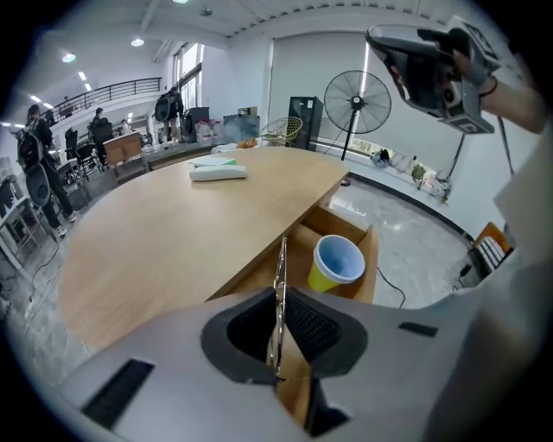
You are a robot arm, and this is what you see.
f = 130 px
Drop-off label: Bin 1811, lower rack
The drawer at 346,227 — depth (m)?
0.27 metres, roughly.
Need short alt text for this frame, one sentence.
A gripper's view of a wooden table with an open drawer holding a cup, in a bright workspace with people in the background.
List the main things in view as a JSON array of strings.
["wooden table", "open drawer", "cup", "standing fan", "people", "railing", "gripper"]
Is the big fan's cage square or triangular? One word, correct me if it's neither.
Round
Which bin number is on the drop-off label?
Bin 1811
